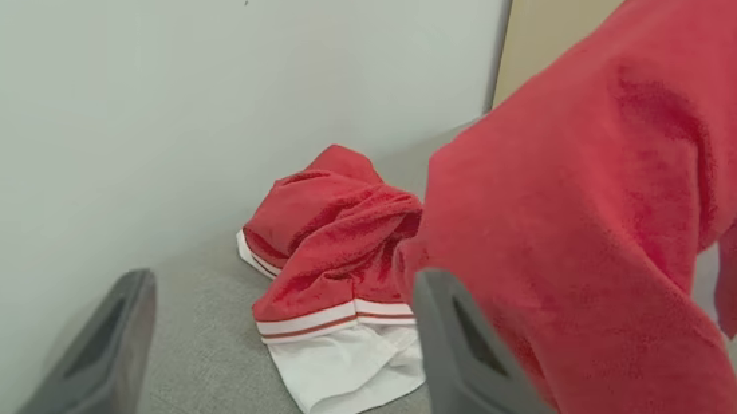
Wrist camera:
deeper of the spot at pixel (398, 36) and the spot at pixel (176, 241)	the spot at pixel (398, 36)
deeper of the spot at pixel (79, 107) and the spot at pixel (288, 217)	the spot at pixel (79, 107)
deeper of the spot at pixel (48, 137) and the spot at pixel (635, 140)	the spot at pixel (48, 137)
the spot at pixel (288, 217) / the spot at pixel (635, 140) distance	35.8 cm
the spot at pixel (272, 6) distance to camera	83.3 cm
